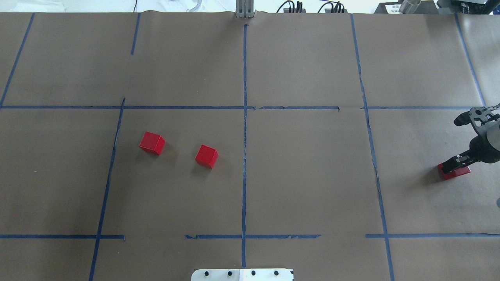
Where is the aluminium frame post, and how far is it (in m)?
(244, 8), 0.992 m
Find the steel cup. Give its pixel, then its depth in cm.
(407, 6), 107.5 cm
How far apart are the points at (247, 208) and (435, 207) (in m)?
0.543
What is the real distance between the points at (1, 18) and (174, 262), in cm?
110.2
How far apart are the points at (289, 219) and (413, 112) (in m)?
0.541
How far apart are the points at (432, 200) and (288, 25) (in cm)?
75.8
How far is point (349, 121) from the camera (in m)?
0.889
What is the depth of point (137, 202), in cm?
78.9
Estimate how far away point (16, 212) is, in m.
0.765
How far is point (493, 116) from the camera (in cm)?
65.6
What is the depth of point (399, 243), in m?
0.755
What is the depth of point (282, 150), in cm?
85.2
